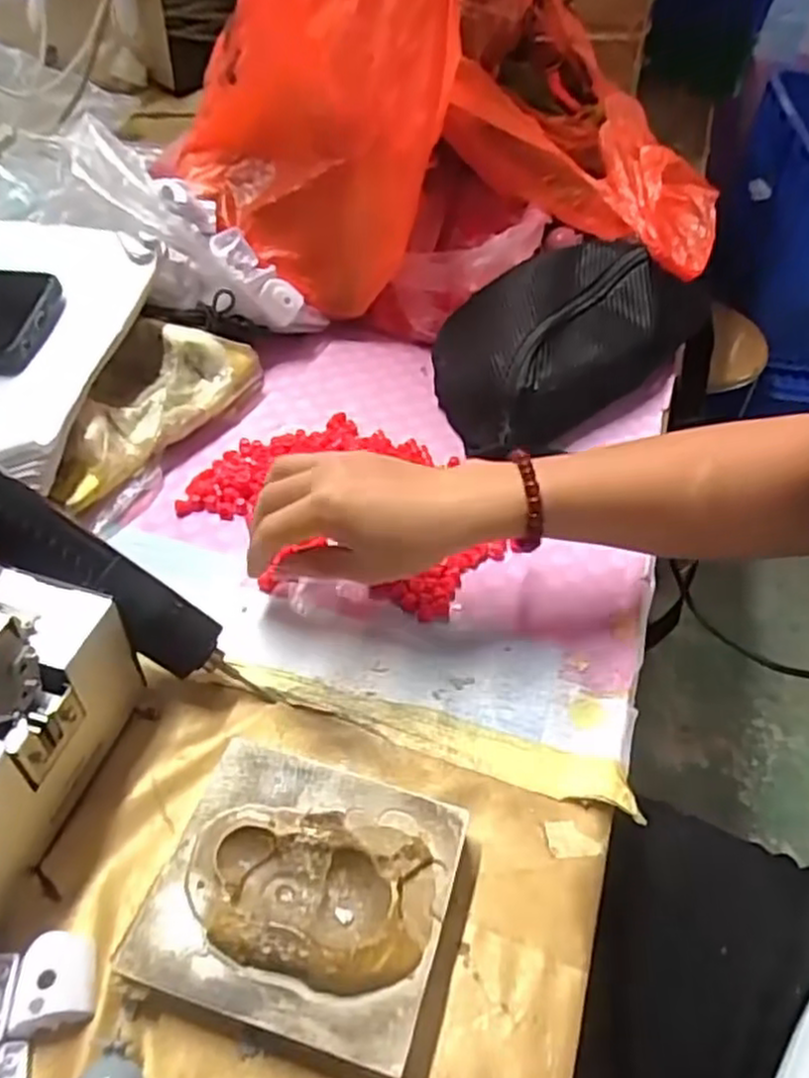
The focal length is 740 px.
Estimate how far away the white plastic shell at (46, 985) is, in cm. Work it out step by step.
Edge pixels: (51, 931), (51, 1031)
True size ≈ 3.9 cm
Apparent size = 1031 - 931 = 100 px
Distance = focal length · true size / apparent size = 740 · 3.9 / 100 = 28.9 cm
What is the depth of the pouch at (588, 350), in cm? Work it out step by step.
Edge pixels: (465, 451), (701, 282)
True size ≈ 22.1 cm
Apparent size = √((701 - 465)² + (451 - 282)²) = 290 px
Distance = focal length · true size / apparent size = 740 · 22.1 / 290 = 56.4 cm
